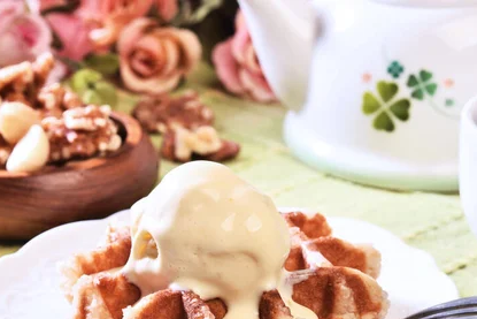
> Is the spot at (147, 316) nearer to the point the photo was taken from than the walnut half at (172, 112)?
yes
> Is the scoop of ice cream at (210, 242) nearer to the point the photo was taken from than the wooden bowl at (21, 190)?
yes
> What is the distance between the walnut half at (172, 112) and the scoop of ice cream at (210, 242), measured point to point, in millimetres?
264 mm
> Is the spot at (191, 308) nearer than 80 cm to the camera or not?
yes
